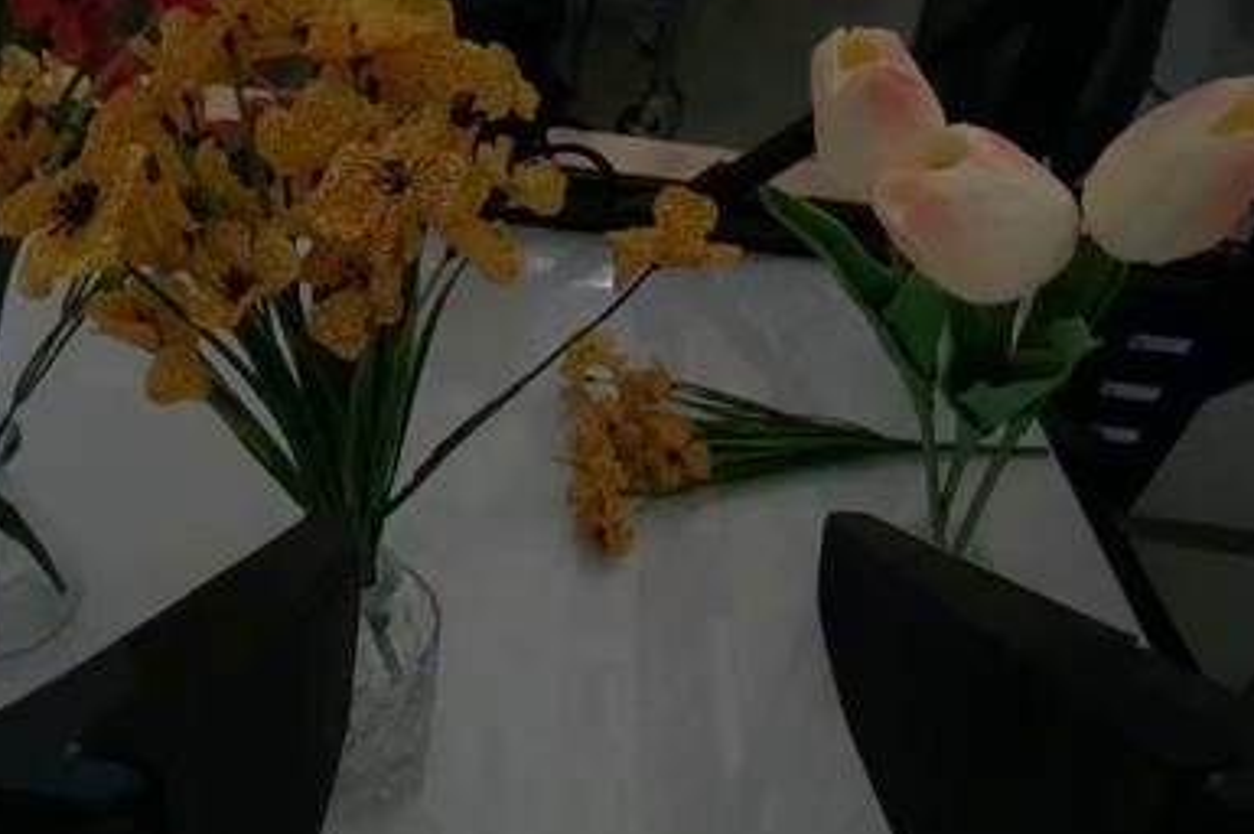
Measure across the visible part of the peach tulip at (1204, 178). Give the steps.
Actual span ≈ 2.9 cm
Endpoints: (1143, 117), (1242, 217)
Span in pixels = sqrt((1242 - 1143)^2 + (217 - 117)^2) = 141 px
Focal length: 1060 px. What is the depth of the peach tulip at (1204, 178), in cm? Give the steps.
Distance = focal length * actual span / span in pixels = 1060 * 2.9 / 141 = 21.8 cm
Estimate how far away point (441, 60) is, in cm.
25.5
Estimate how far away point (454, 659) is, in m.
0.473
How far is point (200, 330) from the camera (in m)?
0.246
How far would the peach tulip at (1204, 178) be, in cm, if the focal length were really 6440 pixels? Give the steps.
Distance = focal length * actual span / span in pixels = 6440 * 2.9 / 141 = 132.5 cm
